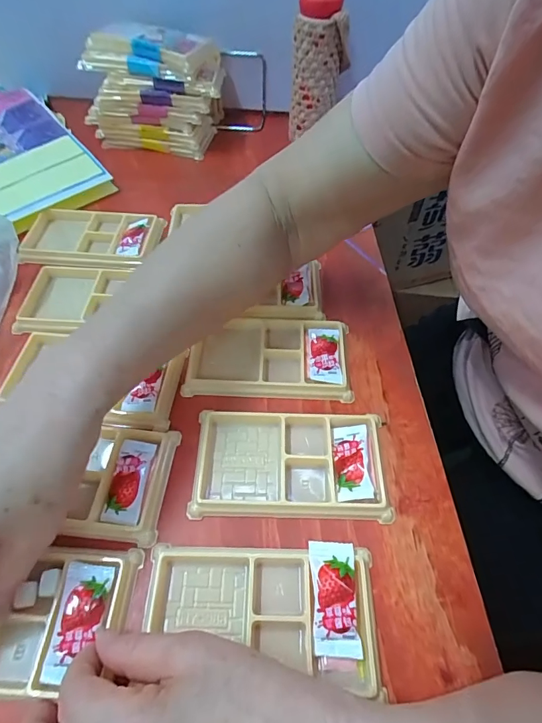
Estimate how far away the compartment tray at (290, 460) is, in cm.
29.3
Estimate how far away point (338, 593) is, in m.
0.240
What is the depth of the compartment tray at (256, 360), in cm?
34.4
